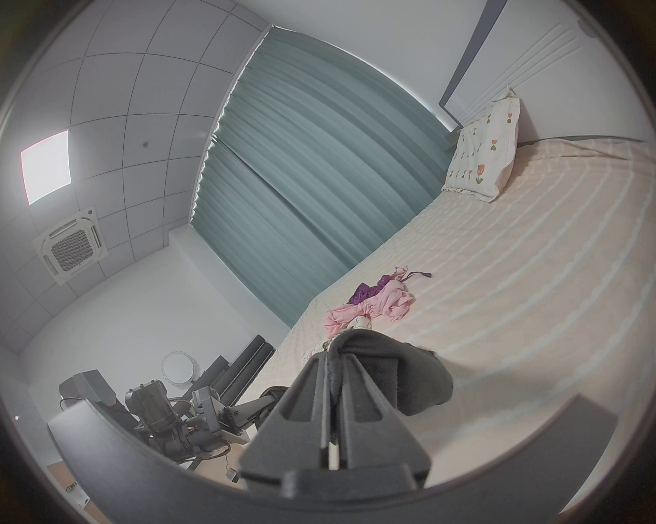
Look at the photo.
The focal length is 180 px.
Q: Work out how far point [303, 262] is from the camera's viewpoint. In metres, please.
A: About 2.19 m from the camera.
Q: What is the depth value of point [204, 213] in metres?
A: The camera is 2.51 m from point [204, 213].
Q: From where the camera sits, does point [187, 202] lie nearer than point [307, 315]? Answer yes or no.
A: no
Q: How far does point [312, 234] lie from the point of view of this shot in metres?
A: Point [312, 234] sits about 1.96 m away.
Q: Is the separation between point [204, 315] and the camera under 2 m? Answer yes or no.
A: no
